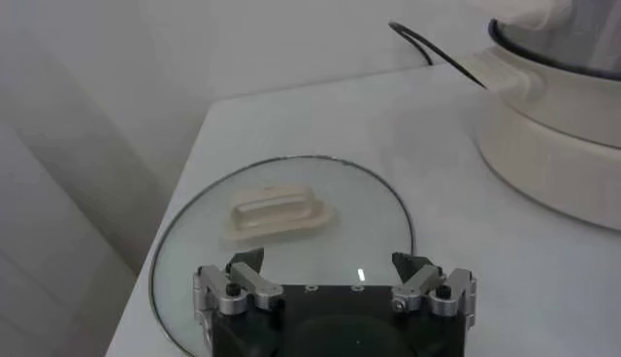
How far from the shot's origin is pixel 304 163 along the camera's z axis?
421 mm

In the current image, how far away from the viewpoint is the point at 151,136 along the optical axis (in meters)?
0.652

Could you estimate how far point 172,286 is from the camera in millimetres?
305

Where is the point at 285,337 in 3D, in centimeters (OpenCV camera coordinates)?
(-1.1, 6.4, 13.0)

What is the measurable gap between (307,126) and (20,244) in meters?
0.460

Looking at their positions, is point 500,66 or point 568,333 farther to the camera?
point 500,66

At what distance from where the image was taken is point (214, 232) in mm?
351

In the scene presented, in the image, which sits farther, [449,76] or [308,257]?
[449,76]

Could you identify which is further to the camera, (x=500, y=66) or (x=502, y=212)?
(x=502, y=212)

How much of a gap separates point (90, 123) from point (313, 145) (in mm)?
468

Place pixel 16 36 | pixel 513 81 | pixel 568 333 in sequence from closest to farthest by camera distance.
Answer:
pixel 568 333 → pixel 513 81 → pixel 16 36

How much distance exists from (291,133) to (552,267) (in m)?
0.361

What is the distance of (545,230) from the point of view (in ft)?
0.976

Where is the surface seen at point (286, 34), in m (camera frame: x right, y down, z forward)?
(-0.045, -0.257, 0.564)

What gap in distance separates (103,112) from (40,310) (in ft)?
1.161

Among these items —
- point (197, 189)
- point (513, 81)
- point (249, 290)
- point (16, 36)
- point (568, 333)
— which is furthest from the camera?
point (16, 36)

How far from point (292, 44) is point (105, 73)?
34.0cm

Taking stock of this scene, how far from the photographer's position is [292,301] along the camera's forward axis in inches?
6.08

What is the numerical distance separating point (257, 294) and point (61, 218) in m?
0.567

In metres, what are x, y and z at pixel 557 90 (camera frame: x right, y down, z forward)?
(0.196, -0.071, 0.252)

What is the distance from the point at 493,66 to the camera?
0.290m

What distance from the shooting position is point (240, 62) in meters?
0.585

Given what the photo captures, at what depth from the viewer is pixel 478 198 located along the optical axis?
0.340 meters
